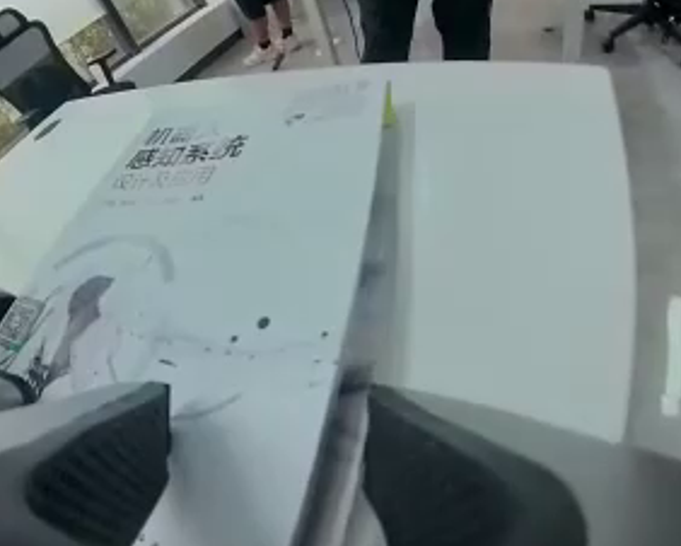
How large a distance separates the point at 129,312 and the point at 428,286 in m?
0.127

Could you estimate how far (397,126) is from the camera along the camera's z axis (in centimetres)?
19.9

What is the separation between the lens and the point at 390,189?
171 millimetres

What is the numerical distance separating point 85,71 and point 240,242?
9.083 feet

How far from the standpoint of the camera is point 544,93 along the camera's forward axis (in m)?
0.188

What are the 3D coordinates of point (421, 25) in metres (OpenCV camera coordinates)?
(0.561, -1.494, 1.949)

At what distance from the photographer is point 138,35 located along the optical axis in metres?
2.141

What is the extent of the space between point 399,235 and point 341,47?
2.308 m

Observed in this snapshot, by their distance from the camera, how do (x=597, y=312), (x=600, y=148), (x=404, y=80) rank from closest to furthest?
(x=597, y=312) < (x=600, y=148) < (x=404, y=80)

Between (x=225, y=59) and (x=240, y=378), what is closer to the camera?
(x=240, y=378)

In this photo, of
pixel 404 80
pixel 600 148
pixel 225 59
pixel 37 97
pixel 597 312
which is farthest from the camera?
pixel 225 59

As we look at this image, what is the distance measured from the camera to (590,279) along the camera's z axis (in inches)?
5.02

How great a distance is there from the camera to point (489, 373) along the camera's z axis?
11.6cm

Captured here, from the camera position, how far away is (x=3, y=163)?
423mm

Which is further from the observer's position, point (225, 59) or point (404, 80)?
point (225, 59)

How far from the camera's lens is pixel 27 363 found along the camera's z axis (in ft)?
0.443

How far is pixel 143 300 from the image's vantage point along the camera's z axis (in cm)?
14.9

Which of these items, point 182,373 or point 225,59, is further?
point 225,59

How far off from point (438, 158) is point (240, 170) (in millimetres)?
104

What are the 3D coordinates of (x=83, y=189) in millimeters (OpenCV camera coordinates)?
(-236, -72, 275)

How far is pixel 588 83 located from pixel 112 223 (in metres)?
0.297

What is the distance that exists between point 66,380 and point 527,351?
17.9cm

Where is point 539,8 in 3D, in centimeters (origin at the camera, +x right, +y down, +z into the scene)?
(125.6, -147.8, 173.5)
